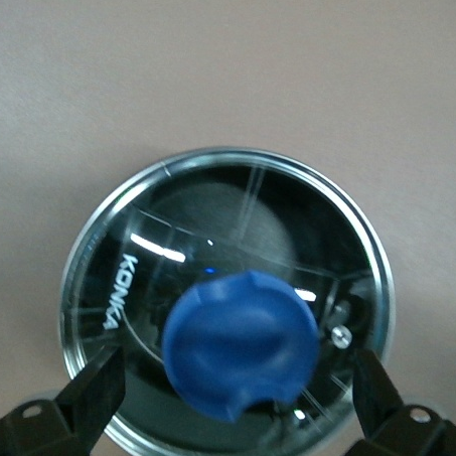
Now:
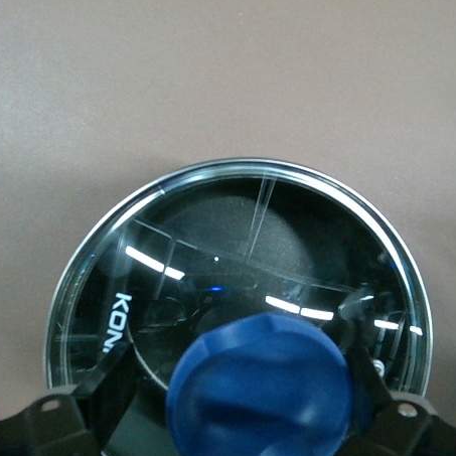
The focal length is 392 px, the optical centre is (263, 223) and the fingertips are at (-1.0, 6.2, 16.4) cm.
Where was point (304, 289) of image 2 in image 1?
[286, 271]
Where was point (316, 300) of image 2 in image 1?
[296, 281]
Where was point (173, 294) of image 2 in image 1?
[171, 274]
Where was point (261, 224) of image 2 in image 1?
[251, 212]
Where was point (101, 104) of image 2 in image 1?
[97, 95]
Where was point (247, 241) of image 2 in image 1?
[237, 227]
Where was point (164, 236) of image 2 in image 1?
[164, 218]
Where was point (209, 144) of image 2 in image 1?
[196, 135]
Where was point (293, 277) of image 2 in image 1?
[277, 260]
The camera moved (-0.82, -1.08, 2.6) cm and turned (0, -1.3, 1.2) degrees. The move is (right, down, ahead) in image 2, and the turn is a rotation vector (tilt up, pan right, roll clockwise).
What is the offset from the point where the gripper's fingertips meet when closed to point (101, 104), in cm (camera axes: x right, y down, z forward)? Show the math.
Same point in image 1: (97, 95)
Lens distortion: small
Corrected for the turn = (97, 95) rotated by (0, 1.3, -1.2) degrees = (105, 100)
Shift in x = 105 - 101 = 4 px, too small to triangulate
Depth by eye ≈ 24.1 cm
Right of the camera ≈ -10.1 cm
Down from the camera ≈ -7.4 cm
From the fingertips = (right, down, depth) - fingertips = (-10.1, -7.4, 24.1) - (-1.0, 6.2, 16.4) = (-9.1, -13.6, 7.7) cm
Would the fingertips close on that exact spot? no
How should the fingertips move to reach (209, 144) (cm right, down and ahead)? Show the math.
Same point in image 1: (196, 135)
Lens distortion: small
Corrected for the turn = (196, 135) rotated by (0, 1.3, -1.2) degrees = (203, 137)
Shift in y = 137 - 144 = -7 px, too small to triangulate
Depth by eye ≈ 25.0 cm
Right of the camera = (x - centre x) * depth / focal length = (209 - 263) * 25.0 / 392 = -3.4 cm
Down from the camera = (y - centre y) * depth / focal length = (144 - 223) * 25.0 / 392 = -5.0 cm
From the fingertips = (right, down, depth) - fingertips = (-3.4, -5.0, 25.0) - (-1.0, 6.2, 16.4) = (-2.4, -11.2, 8.6) cm
Would the fingertips close on that exact spot? no
